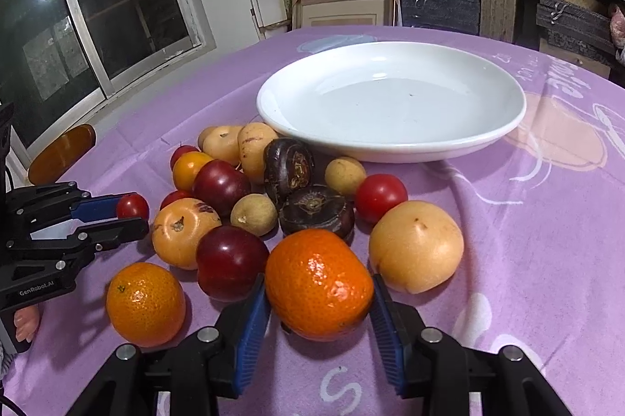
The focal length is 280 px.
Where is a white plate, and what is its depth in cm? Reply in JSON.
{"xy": [382, 102], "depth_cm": 25.9}
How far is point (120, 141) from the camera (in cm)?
38.3
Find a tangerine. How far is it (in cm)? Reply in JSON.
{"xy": [318, 283], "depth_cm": 10.4}
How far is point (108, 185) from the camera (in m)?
0.284
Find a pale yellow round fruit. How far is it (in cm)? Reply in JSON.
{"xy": [415, 244], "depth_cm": 11.7}
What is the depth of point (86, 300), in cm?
16.6
